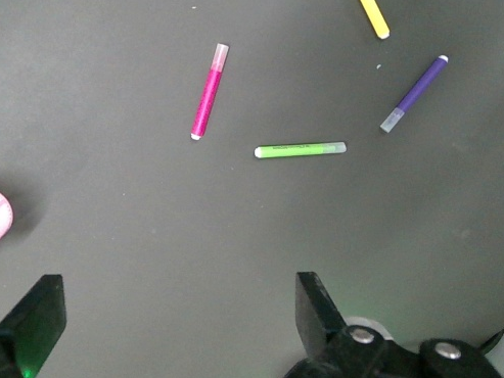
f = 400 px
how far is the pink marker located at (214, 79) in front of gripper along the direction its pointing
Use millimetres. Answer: 384
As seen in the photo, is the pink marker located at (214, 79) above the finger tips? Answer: yes
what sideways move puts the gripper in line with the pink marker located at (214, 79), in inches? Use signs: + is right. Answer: 0.8
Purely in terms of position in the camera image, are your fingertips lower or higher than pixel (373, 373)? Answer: higher
